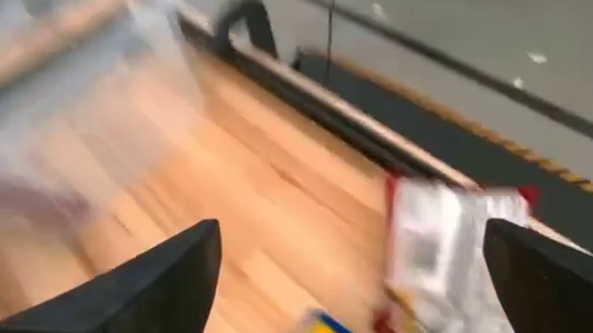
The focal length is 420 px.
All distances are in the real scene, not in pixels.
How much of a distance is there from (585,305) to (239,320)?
29.3 centimetres

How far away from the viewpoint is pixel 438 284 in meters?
0.292

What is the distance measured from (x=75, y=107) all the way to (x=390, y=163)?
26.8cm

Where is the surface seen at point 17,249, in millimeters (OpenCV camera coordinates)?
(-256, 77, 397)

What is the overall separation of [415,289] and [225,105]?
28.7cm

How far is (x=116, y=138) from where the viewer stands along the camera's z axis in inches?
15.47

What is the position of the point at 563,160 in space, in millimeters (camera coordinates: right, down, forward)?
(897, -19, 1349)

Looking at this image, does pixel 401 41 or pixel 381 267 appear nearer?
pixel 381 267

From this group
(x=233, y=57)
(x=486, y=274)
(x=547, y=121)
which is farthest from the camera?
(x=547, y=121)

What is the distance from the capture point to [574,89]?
1.503m

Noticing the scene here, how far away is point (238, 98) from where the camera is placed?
0.475m

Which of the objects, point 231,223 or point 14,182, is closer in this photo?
point 14,182

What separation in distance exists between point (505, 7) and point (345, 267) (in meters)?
1.902

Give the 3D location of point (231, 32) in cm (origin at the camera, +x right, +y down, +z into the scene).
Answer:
(-7.7, -16.2, 50.9)

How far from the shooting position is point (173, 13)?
0.365 m

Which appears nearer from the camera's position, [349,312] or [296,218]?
[349,312]

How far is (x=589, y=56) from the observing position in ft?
5.223

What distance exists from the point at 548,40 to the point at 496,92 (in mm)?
393

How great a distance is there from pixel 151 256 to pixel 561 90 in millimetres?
1777

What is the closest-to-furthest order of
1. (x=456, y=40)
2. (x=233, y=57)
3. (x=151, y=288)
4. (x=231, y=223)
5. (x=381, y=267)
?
(x=151, y=288)
(x=381, y=267)
(x=231, y=223)
(x=233, y=57)
(x=456, y=40)

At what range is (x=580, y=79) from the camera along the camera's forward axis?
1.528 metres

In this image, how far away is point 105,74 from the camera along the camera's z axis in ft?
1.120

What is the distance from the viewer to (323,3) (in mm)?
1967
